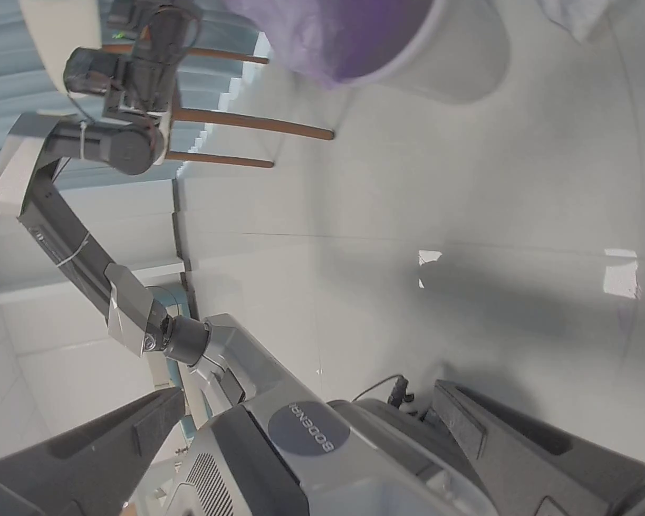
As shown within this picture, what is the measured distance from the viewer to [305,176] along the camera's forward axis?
836 millimetres

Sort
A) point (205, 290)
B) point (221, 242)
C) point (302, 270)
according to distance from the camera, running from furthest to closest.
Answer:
point (205, 290) → point (221, 242) → point (302, 270)

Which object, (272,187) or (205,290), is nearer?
(272,187)

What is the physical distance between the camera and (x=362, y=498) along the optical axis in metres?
0.175

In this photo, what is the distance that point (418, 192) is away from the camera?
51.8cm

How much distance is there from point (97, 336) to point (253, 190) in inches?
134.82

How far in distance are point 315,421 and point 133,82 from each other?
415 millimetres

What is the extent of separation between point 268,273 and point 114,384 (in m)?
3.659

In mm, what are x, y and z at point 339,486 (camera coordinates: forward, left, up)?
(172, -15, -177)

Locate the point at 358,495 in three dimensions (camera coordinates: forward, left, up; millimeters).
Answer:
(173, -31, -190)

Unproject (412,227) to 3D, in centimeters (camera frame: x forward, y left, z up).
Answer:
(54.4, -18.4, 6.4)

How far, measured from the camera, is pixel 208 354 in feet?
1.488

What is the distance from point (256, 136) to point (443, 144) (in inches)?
34.28

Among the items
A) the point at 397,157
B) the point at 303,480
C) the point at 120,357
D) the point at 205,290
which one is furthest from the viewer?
the point at 120,357

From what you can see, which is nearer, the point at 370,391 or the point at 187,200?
the point at 370,391

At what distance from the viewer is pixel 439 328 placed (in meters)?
0.519

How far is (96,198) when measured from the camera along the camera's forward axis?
2686 mm

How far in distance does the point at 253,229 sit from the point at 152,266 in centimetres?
255.2

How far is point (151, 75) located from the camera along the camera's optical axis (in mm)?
237

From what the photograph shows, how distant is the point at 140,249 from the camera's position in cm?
314.3

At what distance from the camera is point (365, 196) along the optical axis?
0.639m

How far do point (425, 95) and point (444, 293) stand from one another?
13.88 inches

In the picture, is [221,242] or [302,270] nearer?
[302,270]
